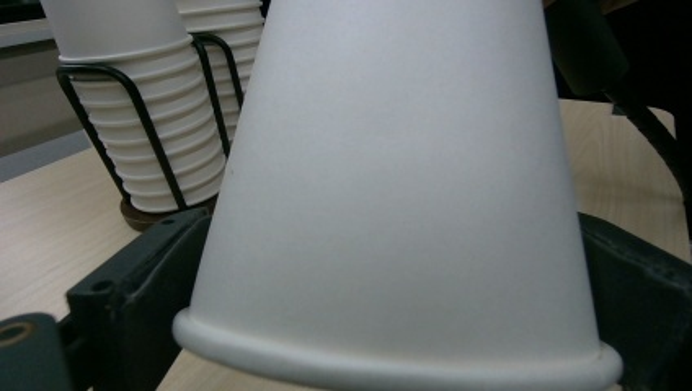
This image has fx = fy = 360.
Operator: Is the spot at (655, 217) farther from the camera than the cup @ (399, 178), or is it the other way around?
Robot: the spot at (655, 217)
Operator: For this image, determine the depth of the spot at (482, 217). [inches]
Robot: 2.3 inches
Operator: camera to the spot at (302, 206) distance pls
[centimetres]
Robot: 6.0 centimetres
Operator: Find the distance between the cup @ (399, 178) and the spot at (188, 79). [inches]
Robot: 9.6 inches
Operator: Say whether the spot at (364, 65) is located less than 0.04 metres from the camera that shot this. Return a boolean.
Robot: false
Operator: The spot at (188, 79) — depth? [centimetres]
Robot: 25.3 centimetres
